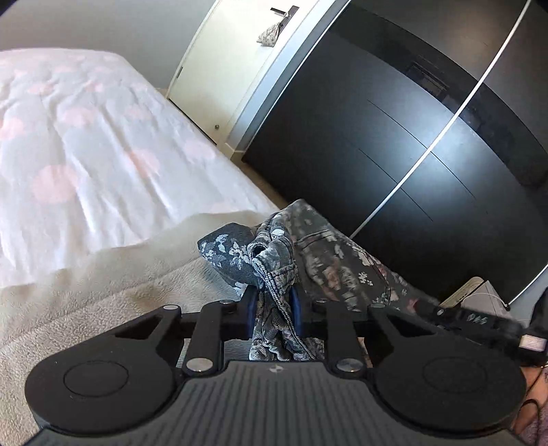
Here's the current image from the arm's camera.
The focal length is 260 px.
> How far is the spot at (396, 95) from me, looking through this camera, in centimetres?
The camera is 102.2 centimetres from the spot at (396, 95).
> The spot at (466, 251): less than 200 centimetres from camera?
yes
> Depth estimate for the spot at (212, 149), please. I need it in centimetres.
It's roughly 48.8 centimetres from the lens.
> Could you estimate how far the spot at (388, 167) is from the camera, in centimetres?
I'd say 112.8 centimetres.
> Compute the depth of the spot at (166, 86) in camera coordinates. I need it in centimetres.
About 173.3 centimetres from the camera.
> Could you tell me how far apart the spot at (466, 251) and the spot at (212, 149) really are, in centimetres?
Somewhere around 119.0 centimetres.
